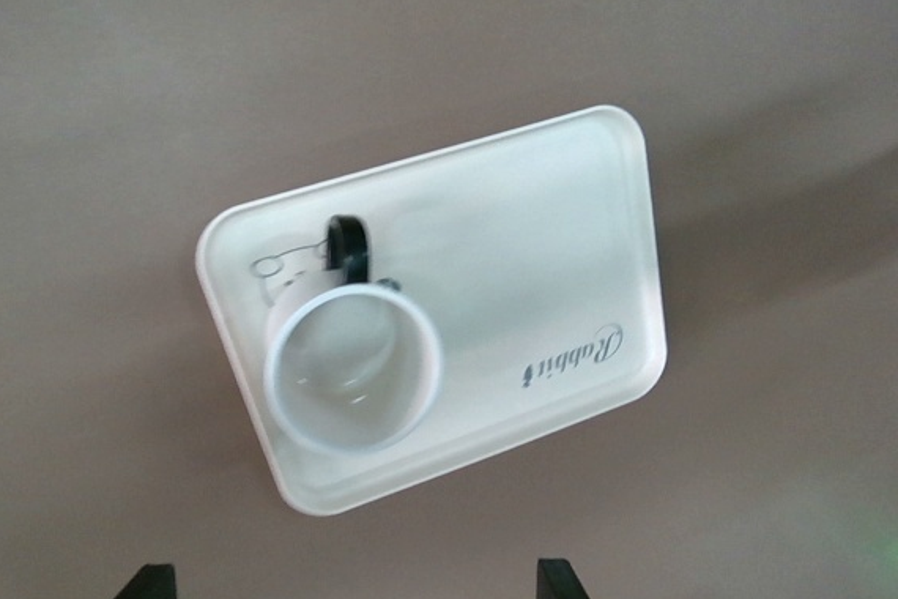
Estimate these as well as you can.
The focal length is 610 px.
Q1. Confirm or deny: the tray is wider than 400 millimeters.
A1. No.

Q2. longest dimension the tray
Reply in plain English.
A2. In the real world, the longest dimension of the tray is about 316 millimeters.

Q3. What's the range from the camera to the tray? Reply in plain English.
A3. The tray is at a depth of 427 millimeters.

